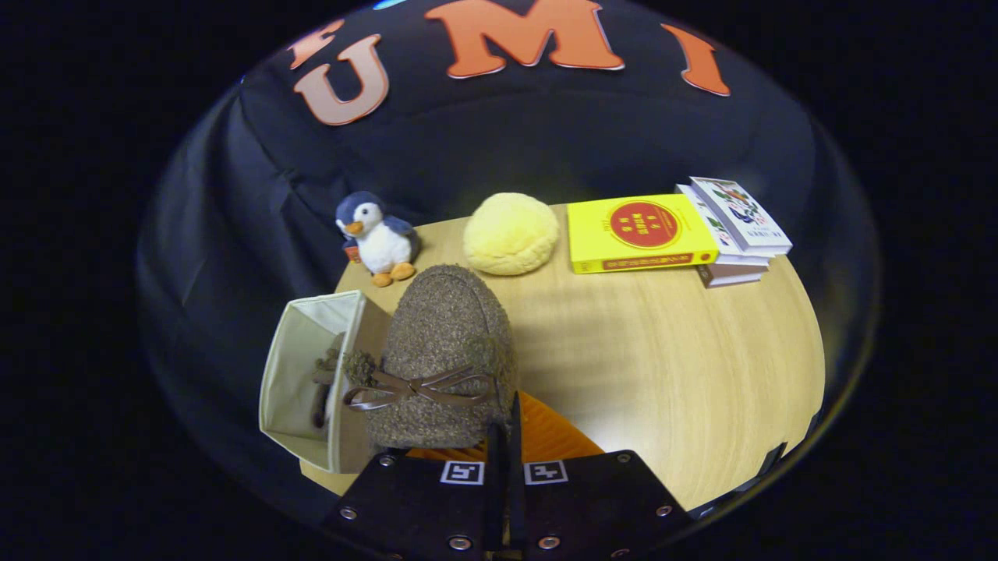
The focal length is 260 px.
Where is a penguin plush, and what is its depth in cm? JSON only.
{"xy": [377, 238], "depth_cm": 44.7}
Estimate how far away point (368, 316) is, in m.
0.28
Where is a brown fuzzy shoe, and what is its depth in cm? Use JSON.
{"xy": [445, 351], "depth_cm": 12.1}
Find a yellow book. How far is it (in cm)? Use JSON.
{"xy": [639, 234], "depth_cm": 37.9}
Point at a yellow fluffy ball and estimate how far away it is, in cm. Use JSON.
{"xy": [511, 234], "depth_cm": 37.6}
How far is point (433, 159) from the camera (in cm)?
55.3
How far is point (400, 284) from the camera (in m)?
0.50
